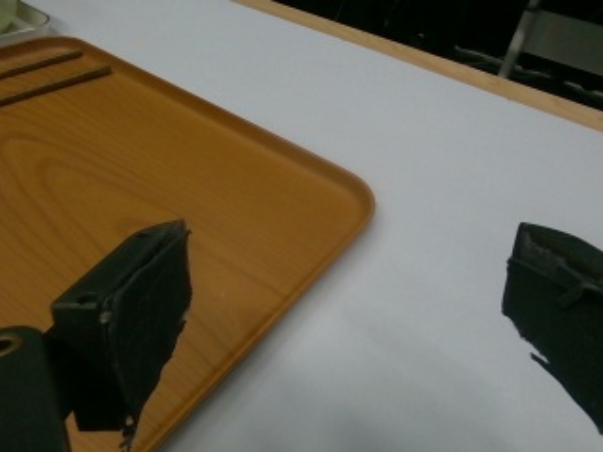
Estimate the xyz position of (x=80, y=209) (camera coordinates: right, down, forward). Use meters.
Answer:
(-0.134, -0.010, 0.248)

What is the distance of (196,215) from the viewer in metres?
0.252

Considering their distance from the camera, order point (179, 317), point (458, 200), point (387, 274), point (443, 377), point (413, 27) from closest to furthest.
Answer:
point (179, 317), point (443, 377), point (387, 274), point (458, 200), point (413, 27)

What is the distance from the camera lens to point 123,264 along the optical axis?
7.3 cm

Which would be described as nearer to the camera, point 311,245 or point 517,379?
point 517,379

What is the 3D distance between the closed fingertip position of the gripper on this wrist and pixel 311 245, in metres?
0.129

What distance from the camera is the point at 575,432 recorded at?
17.6 centimetres

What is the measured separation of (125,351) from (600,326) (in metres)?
0.078

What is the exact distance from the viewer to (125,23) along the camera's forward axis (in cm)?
46.8

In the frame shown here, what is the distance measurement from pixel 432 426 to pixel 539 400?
0.055 meters

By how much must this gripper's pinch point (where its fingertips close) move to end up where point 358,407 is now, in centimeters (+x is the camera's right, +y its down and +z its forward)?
(1.5, 7.3, 6.6)

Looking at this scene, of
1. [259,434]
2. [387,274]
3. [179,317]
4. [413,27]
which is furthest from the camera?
[413,27]

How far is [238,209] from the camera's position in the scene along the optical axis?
25.8cm

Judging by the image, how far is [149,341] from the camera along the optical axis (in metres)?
0.075

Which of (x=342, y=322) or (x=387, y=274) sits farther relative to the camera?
(x=387, y=274)

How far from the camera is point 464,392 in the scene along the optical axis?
0.186 metres

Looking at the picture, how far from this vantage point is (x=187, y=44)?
17.37 inches

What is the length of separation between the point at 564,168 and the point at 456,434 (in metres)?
0.246

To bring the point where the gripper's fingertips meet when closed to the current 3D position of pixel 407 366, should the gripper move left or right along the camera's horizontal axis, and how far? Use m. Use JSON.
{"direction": "right", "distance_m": 0.040}

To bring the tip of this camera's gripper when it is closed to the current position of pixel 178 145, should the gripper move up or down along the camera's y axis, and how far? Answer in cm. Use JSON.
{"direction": "up", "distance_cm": 6.5}

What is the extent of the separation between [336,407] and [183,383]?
67mm

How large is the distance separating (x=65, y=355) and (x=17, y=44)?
1.434 ft

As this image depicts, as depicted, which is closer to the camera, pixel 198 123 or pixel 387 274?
pixel 387 274

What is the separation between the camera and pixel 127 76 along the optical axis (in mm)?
370

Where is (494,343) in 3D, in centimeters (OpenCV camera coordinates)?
(9.8, 6.0, 20.5)

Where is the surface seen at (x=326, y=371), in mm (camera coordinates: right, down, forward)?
(12, 68, 189)
